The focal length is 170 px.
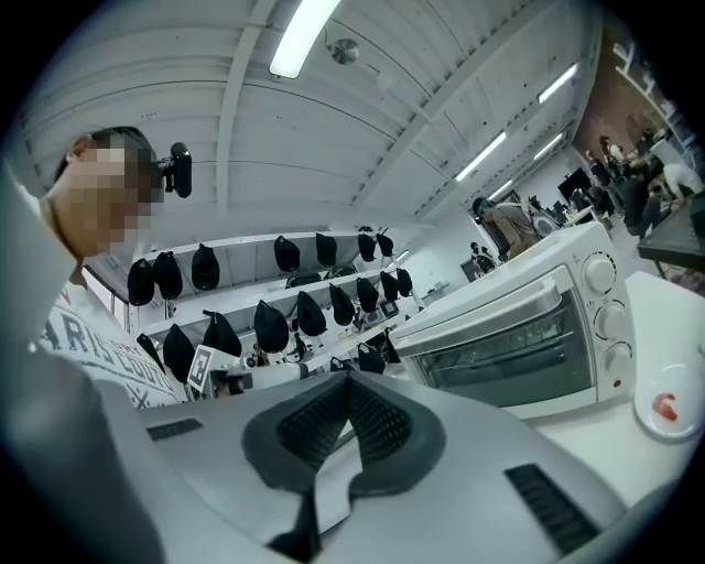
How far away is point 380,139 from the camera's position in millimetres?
1651

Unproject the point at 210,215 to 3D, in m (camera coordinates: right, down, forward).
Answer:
(-1.530, -0.771, 1.391)

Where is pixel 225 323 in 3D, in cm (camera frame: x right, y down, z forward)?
(-58.1, 16.8, 64.1)

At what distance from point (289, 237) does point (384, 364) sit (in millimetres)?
1025

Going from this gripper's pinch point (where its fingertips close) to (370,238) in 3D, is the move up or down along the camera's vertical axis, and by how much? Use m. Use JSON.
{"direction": "up", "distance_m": 0.473}

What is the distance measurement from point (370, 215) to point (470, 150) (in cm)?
241.4

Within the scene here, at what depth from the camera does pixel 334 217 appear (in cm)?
236.3

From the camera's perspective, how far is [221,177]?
1.089 meters

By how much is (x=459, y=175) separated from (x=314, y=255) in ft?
9.417

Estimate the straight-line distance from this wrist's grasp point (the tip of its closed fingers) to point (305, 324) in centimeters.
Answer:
79.5

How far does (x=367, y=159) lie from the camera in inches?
74.02

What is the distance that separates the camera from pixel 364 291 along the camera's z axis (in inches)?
45.54

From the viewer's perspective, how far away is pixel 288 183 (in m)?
1.732

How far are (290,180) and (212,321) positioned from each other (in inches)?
70.67

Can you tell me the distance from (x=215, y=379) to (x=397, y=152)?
8.516 ft

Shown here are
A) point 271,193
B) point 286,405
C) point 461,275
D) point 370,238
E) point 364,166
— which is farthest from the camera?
point 461,275

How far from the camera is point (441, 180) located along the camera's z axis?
9.586ft

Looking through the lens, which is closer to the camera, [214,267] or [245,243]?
[214,267]

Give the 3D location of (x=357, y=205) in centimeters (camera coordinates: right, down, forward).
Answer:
(7.9, -132.3, 254.2)

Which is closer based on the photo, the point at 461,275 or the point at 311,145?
the point at 311,145

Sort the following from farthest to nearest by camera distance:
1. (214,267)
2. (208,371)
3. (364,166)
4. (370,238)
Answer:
1. (364,166)
2. (370,238)
3. (214,267)
4. (208,371)

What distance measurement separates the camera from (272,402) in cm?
6.3

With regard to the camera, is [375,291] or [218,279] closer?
[218,279]

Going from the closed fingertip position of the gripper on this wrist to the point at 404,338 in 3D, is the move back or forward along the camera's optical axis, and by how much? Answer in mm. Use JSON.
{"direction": "forward", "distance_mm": 236}

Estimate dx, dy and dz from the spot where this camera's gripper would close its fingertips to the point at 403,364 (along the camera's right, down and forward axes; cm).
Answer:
(12.7, 12.8, 25.3)

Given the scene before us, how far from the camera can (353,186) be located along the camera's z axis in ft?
7.405

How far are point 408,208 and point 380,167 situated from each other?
172.8 centimetres
